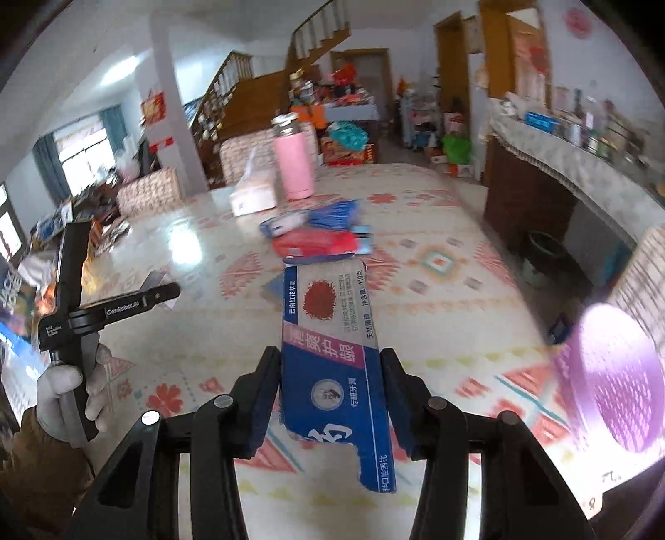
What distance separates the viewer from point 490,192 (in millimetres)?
1410

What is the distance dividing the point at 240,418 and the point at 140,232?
31.66 inches

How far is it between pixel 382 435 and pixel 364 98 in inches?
128.09

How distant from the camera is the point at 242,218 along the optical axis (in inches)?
20.13

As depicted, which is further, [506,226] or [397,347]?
[506,226]

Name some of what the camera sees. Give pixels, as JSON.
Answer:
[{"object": "blue carton", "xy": [333, 353]}]

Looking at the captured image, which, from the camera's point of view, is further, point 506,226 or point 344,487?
point 506,226

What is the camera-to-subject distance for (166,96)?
1.773m

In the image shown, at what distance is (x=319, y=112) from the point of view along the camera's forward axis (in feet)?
7.697

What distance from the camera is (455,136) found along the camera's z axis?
2.500 meters

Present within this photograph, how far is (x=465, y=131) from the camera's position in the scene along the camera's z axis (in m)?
2.513

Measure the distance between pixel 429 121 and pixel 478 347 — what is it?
4.091m

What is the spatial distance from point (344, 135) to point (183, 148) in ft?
6.065

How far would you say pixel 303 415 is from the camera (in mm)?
95

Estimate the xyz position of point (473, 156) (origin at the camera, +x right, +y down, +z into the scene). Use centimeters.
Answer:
(170.6, -153.0, 236.3)

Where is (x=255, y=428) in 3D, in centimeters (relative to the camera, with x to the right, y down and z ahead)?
(-2.3, 4.5, 7.0)

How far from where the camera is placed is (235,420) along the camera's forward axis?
6.9 cm

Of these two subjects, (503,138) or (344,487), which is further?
(503,138)
